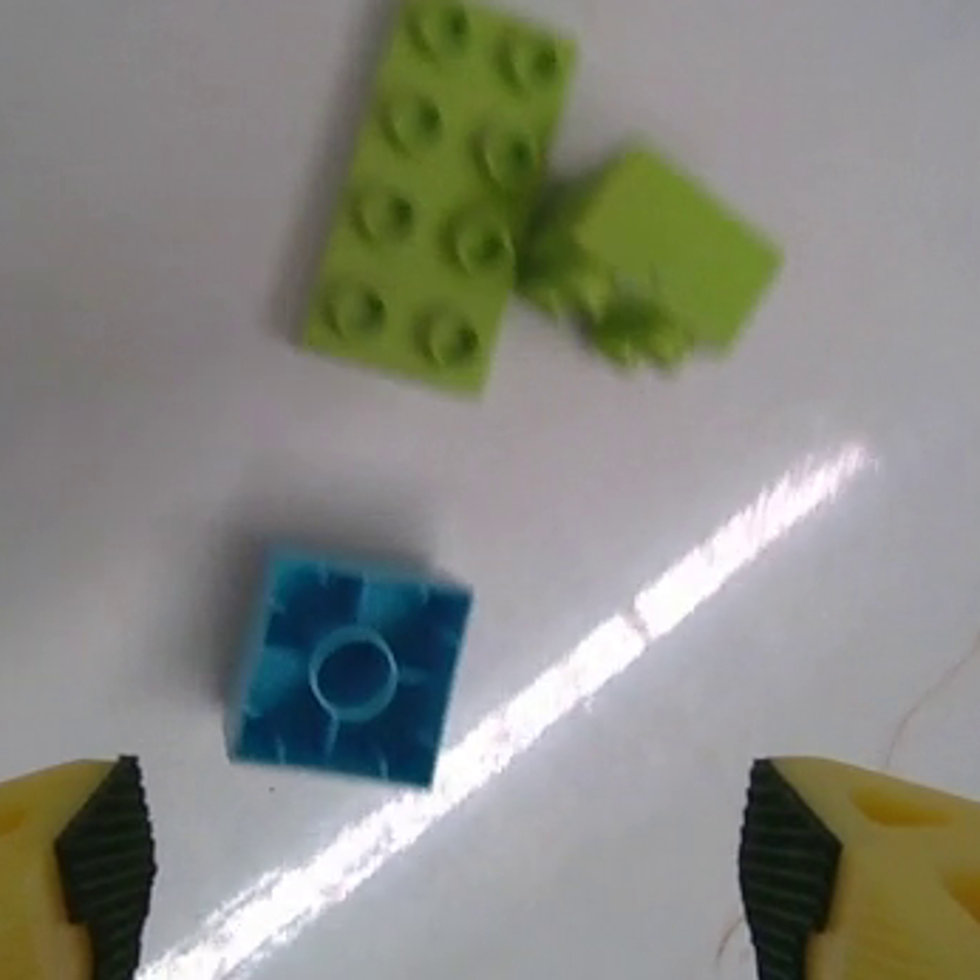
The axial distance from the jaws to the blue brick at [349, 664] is 0.07 meters.
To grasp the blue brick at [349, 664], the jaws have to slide left.
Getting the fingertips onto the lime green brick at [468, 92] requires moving 0.00 meters right, 0.04 meters up and 0.12 meters forward.
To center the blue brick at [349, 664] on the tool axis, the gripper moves 0.01 meters left and 0.04 meters down.
